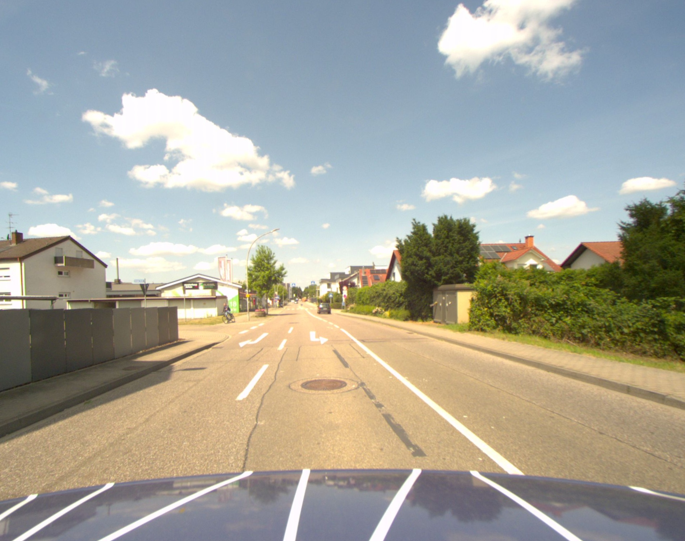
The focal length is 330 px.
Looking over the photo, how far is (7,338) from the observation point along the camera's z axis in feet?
16.9

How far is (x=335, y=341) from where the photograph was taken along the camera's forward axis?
537 inches

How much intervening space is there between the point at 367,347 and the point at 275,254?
28.6m

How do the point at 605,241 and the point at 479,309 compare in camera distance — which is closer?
the point at 479,309

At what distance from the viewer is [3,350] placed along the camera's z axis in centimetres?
503

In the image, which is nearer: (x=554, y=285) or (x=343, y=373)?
(x=343, y=373)

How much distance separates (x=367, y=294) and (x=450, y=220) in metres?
18.2

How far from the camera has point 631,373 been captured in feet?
22.8

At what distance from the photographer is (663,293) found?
47.4 ft

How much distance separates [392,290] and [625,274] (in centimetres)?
1376

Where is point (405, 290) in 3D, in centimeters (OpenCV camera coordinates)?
(439, 150, 2447)

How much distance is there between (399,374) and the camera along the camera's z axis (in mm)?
7398

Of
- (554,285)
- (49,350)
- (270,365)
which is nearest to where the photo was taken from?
(49,350)

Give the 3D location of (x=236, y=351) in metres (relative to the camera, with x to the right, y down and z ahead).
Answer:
(-3.95, 2.99, 11.47)

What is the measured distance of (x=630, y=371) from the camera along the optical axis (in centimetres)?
716

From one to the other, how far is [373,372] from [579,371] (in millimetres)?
4252

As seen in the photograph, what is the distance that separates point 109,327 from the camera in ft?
26.7

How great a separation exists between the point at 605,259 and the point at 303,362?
143 ft

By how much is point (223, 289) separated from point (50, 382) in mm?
45488

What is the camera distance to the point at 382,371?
7.57 m

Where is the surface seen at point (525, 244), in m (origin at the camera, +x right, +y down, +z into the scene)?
(21.94, -2.83, 43.25)

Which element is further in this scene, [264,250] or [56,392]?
[264,250]

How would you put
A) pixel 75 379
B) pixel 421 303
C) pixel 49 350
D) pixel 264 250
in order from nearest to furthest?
pixel 49 350, pixel 75 379, pixel 421 303, pixel 264 250
